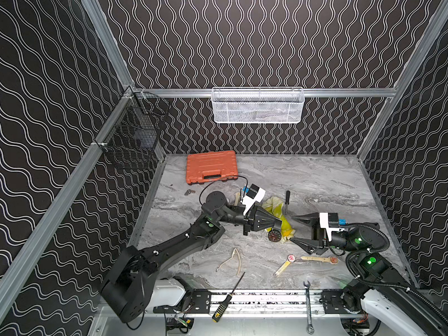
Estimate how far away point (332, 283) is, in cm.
81.0
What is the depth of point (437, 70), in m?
0.76
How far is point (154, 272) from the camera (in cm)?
42.4
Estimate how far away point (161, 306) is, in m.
0.75
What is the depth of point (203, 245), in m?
0.59
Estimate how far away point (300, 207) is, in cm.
102.3
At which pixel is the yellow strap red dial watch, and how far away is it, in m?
(291, 258), 0.857 m
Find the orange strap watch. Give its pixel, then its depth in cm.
(332, 260), 84.6 cm
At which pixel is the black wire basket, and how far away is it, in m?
(130, 139), 0.960 m
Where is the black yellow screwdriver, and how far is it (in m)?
(220, 311), 0.722 m
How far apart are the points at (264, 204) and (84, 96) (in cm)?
80.0
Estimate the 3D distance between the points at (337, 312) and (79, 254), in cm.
88.9
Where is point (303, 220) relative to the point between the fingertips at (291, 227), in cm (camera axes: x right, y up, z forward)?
4.4, 1.6, 3.1
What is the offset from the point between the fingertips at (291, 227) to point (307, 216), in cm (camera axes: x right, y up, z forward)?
4.8, 3.2, 0.1
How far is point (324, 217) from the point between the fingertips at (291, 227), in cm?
11.5
